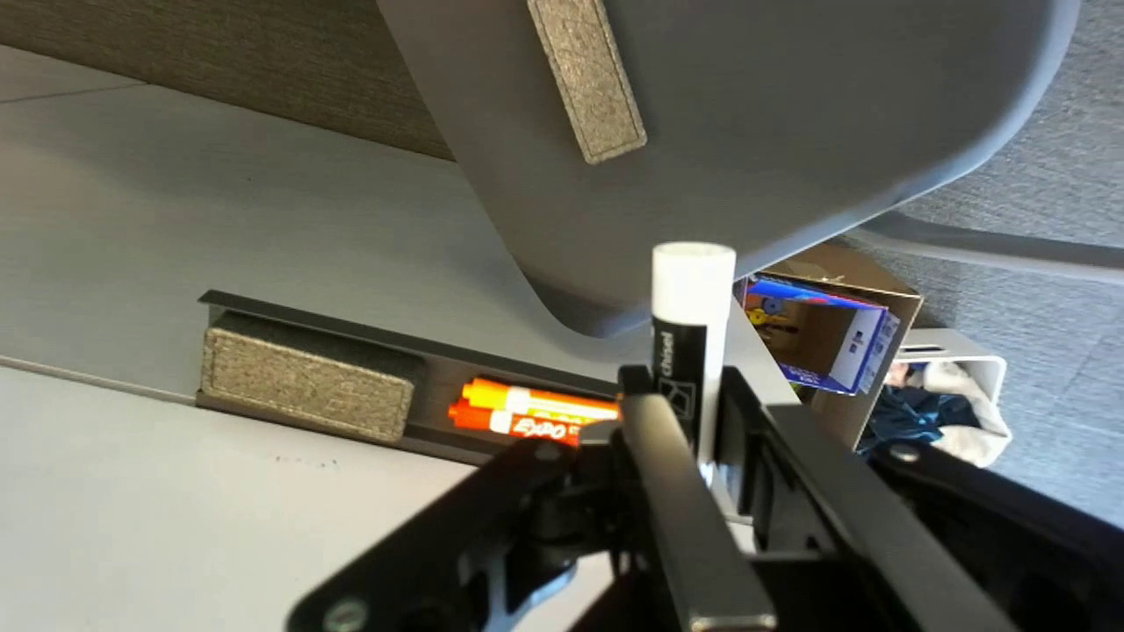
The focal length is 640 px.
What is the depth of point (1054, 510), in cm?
10.4
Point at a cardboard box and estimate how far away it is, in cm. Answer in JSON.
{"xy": [825, 330], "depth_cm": 124.4}
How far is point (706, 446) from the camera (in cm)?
15.5
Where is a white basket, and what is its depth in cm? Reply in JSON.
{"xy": [931, 345], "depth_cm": 133.4}
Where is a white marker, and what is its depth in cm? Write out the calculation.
Location: (692, 266)
Opposite edges: (653, 348), (722, 355)
Size in pixels = √((722 - 653)² + (355 - 348)²) = 69 px
Actual size ≈ 1.6 cm
Distance = focal length · actual size / size in pixels = 640 · 1.6 / 69 = 14.8 cm
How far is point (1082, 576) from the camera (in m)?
0.095
